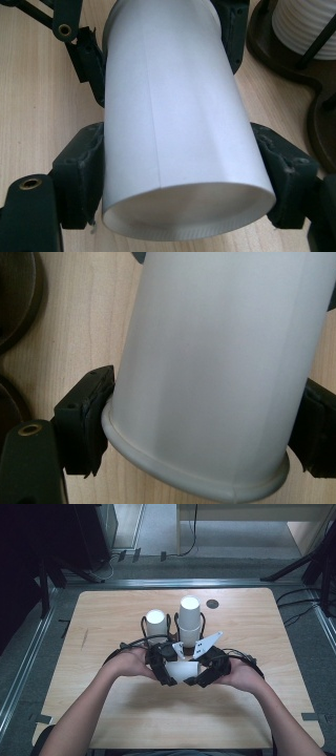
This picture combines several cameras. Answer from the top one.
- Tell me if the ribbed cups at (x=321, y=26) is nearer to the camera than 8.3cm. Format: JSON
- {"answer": false}
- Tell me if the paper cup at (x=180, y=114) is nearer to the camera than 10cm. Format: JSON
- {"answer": true}
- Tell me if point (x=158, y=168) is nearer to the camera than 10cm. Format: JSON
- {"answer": true}
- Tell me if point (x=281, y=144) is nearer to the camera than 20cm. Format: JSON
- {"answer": true}
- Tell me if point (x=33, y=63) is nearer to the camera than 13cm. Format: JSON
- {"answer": false}
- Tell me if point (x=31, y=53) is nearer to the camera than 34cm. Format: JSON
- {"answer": true}
